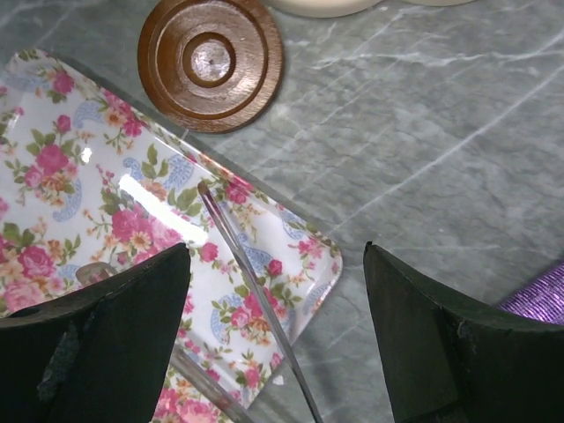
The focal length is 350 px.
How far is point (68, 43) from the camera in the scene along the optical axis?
0.270 metres

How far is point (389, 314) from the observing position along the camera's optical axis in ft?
0.368

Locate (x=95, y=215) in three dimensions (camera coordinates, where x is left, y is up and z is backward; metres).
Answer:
(0.156, -0.005, -0.278)

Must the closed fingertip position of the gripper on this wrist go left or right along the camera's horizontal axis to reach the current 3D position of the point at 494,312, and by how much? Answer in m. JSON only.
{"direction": "right", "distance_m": 0.053}

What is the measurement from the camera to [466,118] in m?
0.262

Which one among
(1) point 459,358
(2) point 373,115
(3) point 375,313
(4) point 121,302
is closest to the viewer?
(1) point 459,358

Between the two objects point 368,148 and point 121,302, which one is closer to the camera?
point 121,302

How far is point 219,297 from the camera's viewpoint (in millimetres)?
281

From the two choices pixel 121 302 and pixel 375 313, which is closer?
pixel 121 302

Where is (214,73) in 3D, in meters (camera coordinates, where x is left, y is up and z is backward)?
(0.057, 0.105, -0.266)

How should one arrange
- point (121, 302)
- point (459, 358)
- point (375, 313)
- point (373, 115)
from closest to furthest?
point (459, 358) < point (121, 302) < point (375, 313) < point (373, 115)

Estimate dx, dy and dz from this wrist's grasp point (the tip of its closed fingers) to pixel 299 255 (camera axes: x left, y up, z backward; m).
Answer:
(-0.014, -0.017, -0.126)

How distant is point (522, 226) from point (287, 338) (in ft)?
0.669

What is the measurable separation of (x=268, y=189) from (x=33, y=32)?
22.3cm

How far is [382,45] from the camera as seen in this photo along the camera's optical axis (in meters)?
0.260

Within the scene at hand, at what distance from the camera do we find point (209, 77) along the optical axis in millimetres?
266

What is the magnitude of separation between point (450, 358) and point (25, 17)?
360mm

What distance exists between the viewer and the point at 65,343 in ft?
0.225

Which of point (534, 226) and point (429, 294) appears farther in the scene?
point (534, 226)

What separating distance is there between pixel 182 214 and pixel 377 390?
0.217 meters

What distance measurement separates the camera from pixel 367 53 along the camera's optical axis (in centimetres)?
26.1

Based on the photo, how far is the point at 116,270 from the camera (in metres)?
0.282

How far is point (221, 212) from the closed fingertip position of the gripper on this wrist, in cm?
13.2

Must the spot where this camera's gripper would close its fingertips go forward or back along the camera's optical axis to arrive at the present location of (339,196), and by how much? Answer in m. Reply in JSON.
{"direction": "forward", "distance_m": 0.123}

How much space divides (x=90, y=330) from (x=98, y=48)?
267 mm

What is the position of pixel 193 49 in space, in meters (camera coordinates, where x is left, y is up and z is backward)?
(0.073, 0.122, -0.263)

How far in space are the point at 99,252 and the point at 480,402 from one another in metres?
0.290
